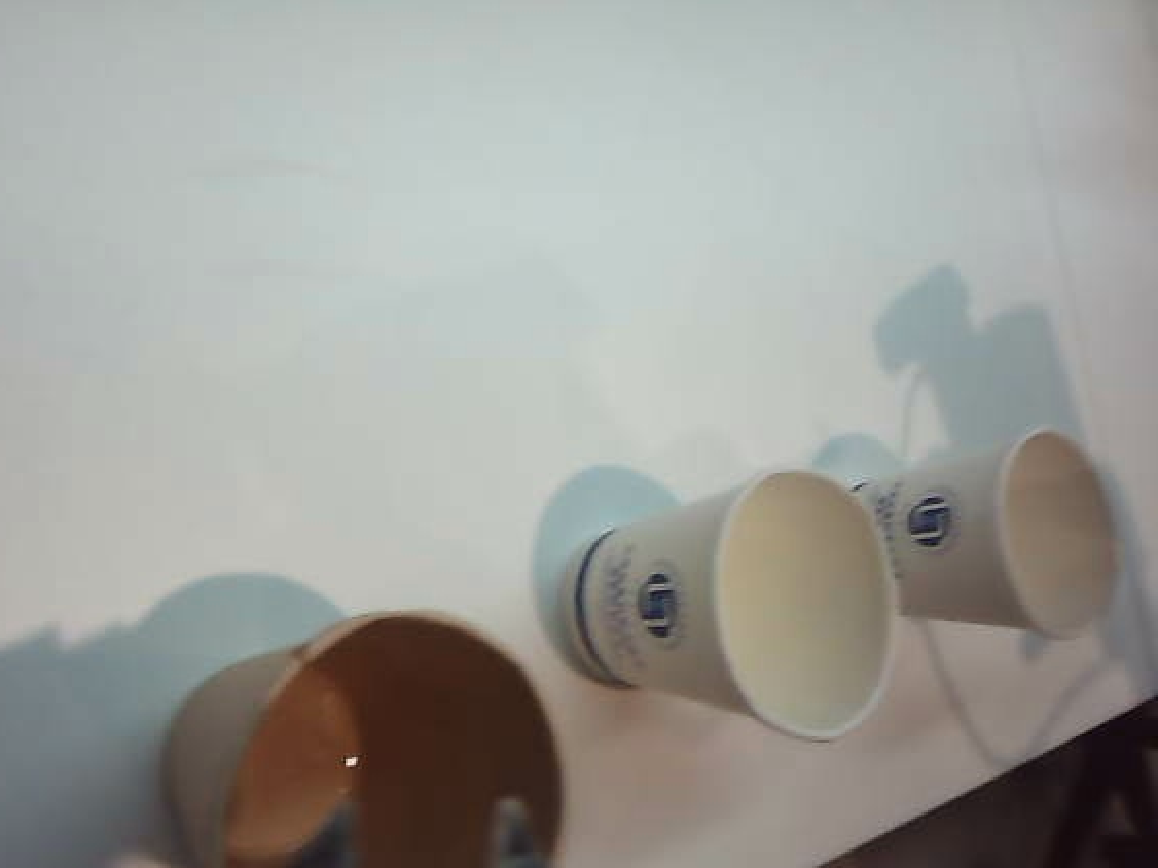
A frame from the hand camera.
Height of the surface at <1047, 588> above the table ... 7.4 cm
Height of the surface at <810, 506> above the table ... 8.1 cm
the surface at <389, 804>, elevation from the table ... 2.3 cm
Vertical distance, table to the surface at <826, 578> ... 7.4 cm
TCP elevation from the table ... 17.3 cm
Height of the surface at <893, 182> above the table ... 0.0 cm
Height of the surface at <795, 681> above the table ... 6.9 cm
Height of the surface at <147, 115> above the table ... 0.0 cm
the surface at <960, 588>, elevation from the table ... 6.7 cm
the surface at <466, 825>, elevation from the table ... 6.0 cm
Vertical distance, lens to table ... 26.4 cm
